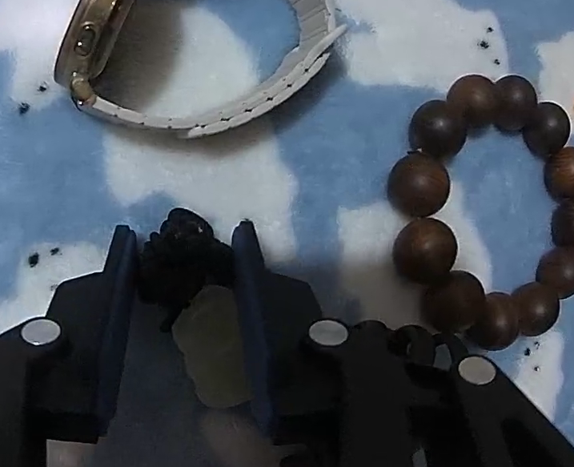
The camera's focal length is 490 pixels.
Of the two, point (353, 392) and point (322, 41), the one nearest the camera is point (353, 392).
Of the two, point (490, 207) and point (70, 324), the one nearest the camera is point (70, 324).
Of the two, point (434, 48) and point (93, 336), the one nearest the camera is point (93, 336).
